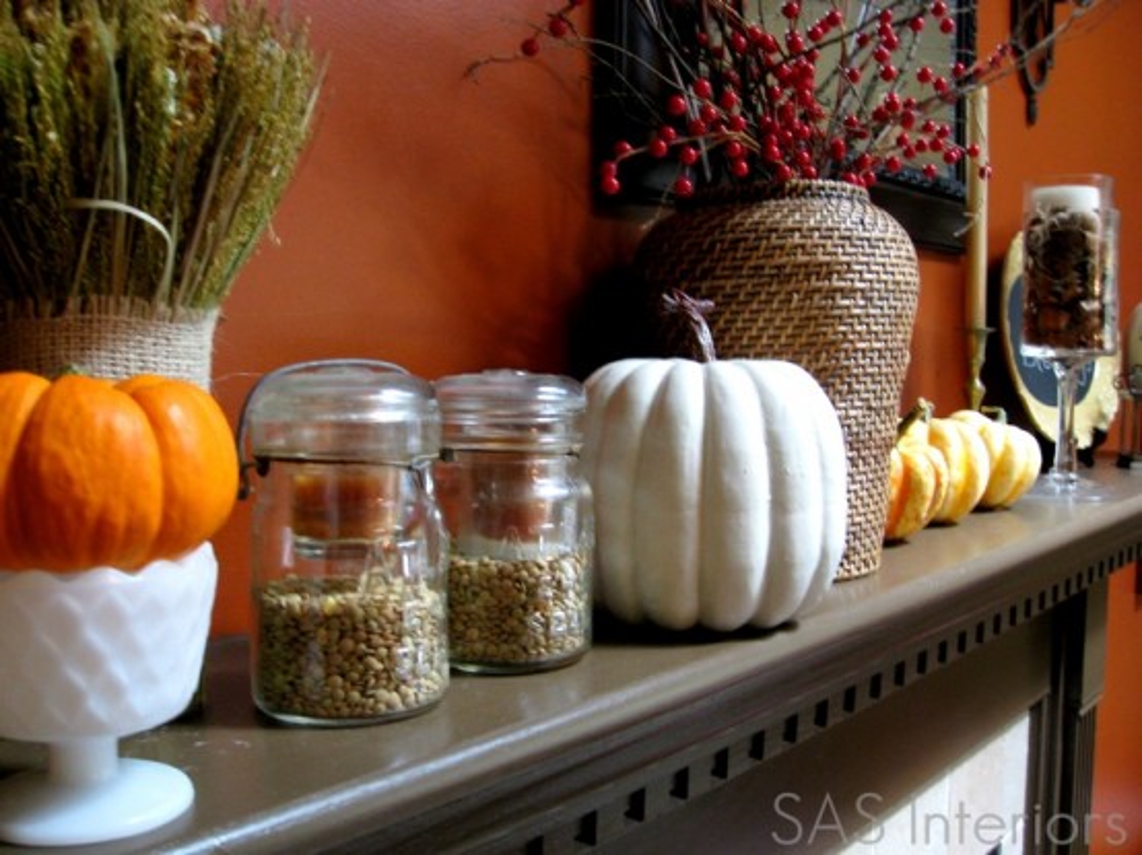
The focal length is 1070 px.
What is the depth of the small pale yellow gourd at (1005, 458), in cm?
116.8
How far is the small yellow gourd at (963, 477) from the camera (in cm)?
107.8
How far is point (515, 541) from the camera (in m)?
0.60
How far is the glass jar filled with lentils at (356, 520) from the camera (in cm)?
51.0
